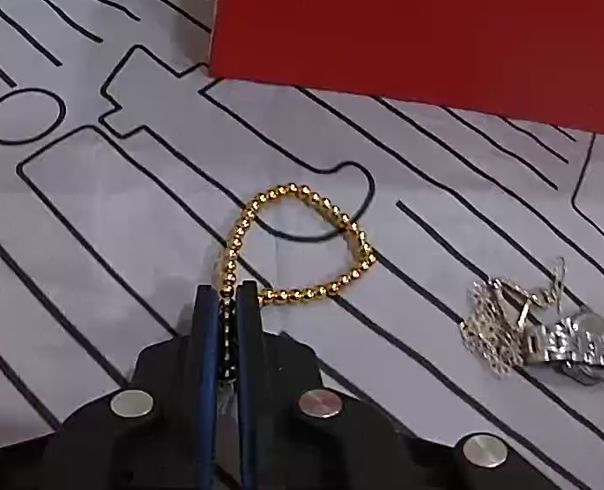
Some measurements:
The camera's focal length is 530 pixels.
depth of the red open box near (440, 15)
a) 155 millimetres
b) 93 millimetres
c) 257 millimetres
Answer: a)
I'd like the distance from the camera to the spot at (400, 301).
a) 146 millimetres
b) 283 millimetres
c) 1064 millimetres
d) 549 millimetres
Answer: a)
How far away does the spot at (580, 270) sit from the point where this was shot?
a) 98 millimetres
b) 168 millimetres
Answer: b)
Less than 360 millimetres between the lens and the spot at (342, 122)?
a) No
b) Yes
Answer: b)
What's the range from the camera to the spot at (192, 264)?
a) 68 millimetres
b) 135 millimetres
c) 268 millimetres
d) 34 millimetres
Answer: b)
